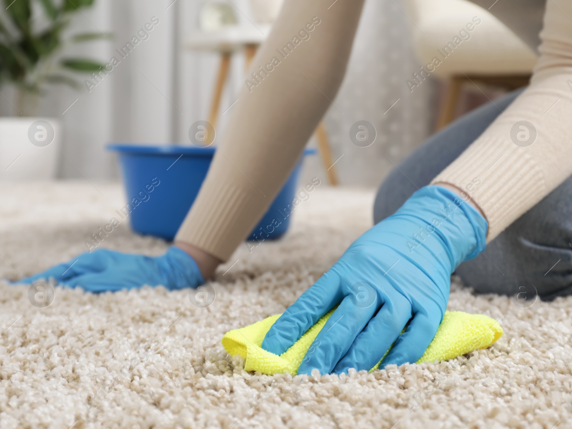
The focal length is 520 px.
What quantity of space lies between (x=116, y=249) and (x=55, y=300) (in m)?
0.37

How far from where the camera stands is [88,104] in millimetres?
2615

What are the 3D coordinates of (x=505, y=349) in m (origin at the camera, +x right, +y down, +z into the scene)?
(0.20, 0.13, 0.49)

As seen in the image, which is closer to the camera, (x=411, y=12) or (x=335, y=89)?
(x=335, y=89)

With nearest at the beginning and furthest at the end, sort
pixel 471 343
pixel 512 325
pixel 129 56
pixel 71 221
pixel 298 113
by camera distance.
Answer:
pixel 471 343, pixel 512 325, pixel 298 113, pixel 71 221, pixel 129 56

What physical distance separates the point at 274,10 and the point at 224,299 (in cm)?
157

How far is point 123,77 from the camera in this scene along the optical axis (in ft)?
8.55

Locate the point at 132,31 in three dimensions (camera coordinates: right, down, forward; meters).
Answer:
(-0.76, -0.91, 2.59)

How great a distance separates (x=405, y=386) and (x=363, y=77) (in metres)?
2.17

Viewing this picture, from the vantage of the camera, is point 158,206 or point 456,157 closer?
point 456,157

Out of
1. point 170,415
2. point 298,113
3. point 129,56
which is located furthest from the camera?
point 129,56

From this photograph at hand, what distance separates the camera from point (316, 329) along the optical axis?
0.46m

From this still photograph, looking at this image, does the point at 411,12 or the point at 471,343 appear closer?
the point at 471,343

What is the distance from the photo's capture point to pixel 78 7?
2377 millimetres

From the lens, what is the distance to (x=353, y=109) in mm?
2463

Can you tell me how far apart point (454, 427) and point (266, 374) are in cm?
15

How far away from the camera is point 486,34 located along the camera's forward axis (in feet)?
5.40

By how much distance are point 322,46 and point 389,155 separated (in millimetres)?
1836

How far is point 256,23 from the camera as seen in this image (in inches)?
79.7

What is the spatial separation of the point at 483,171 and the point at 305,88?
0.87ft

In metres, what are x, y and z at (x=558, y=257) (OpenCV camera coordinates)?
(0.33, 0.05, 0.63)

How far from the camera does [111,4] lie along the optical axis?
259 cm

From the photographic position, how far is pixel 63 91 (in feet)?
8.68
